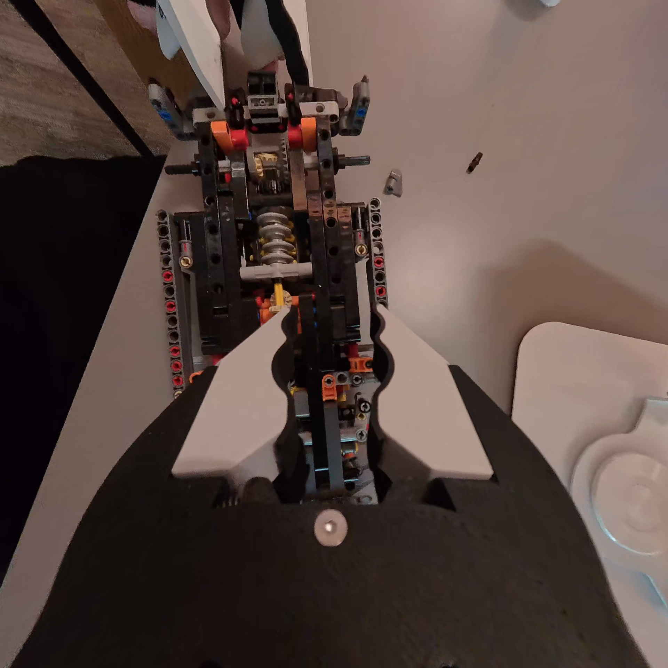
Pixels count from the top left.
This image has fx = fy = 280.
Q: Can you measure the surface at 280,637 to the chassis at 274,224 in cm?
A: 16.1
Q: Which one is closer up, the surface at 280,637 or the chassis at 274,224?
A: surface at 280,637
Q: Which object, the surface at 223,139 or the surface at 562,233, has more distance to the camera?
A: surface at 562,233
